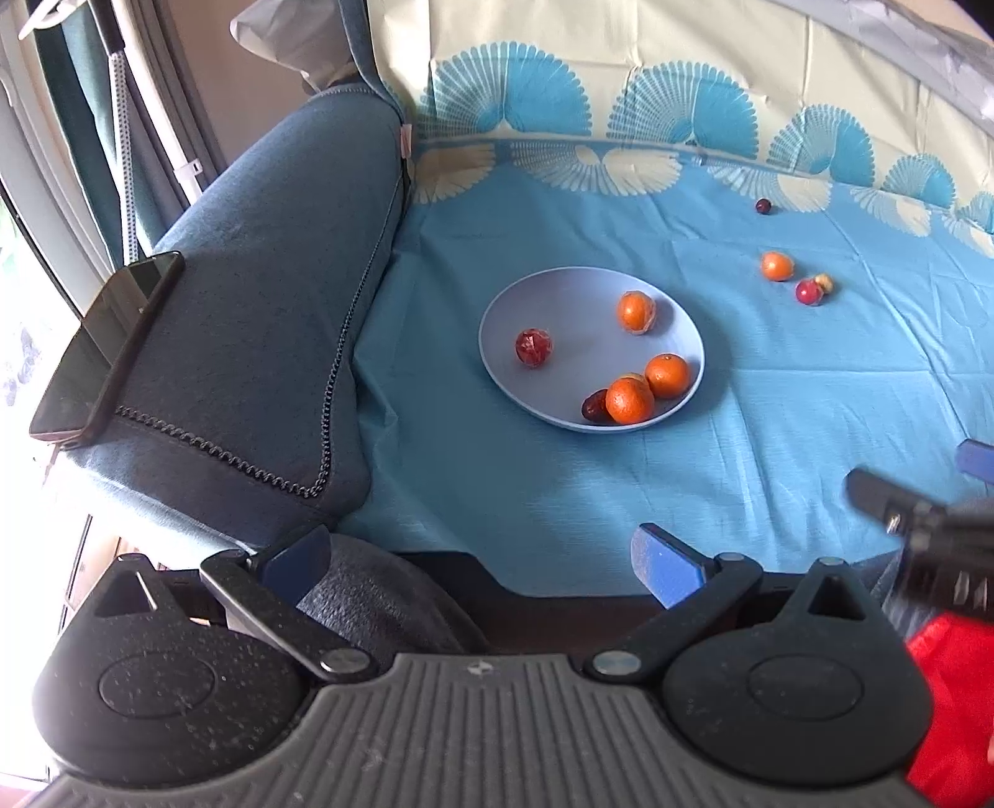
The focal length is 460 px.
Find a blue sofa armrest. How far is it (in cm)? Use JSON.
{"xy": [261, 299], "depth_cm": 29.2}
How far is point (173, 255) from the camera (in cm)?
26.7
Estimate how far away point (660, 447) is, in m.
0.34
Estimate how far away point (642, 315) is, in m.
0.40
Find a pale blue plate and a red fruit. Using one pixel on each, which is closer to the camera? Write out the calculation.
Pale blue plate: at (584, 299), depth ≈ 43.6 cm
Red fruit: at (533, 347), depth ≈ 38.3 cm
Compare the depths: 38.3 < 43.6
Closer: red fruit
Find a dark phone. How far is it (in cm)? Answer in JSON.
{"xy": [109, 348], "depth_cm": 21.6}
